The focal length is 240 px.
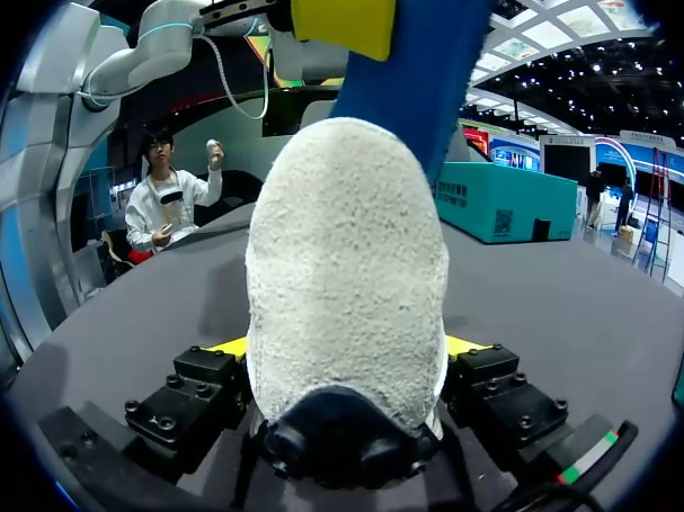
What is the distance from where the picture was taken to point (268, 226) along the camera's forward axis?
65 millimetres

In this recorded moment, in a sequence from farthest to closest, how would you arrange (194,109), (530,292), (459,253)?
(194,109) → (459,253) → (530,292)

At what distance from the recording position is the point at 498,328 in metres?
0.17

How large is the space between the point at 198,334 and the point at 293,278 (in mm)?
164

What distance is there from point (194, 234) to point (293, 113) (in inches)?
89.21

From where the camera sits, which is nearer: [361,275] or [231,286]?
[361,275]

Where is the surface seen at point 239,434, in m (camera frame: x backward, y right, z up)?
(-0.090, -0.054, -0.094)

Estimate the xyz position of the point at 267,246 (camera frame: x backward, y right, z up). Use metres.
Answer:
(-0.065, -0.021, 0.003)

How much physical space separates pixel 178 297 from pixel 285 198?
0.798ft

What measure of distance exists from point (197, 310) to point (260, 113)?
2618 mm

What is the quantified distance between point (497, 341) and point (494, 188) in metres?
0.28

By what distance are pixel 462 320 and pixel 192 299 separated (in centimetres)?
27.0

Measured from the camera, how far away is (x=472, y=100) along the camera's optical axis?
4936mm

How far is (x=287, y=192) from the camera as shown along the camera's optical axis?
0.06 metres

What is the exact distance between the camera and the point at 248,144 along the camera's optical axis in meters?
2.25

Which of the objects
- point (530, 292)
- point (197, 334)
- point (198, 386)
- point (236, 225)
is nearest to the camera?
point (198, 386)

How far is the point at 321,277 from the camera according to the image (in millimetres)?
61

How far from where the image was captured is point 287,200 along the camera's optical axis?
0.207 feet

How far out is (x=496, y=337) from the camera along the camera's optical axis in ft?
0.51

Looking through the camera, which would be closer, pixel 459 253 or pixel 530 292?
pixel 530 292

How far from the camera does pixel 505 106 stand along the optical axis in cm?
478.2

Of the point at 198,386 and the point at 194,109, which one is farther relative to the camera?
the point at 194,109

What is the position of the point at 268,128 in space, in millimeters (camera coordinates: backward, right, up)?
(-2225, -795, 1363)
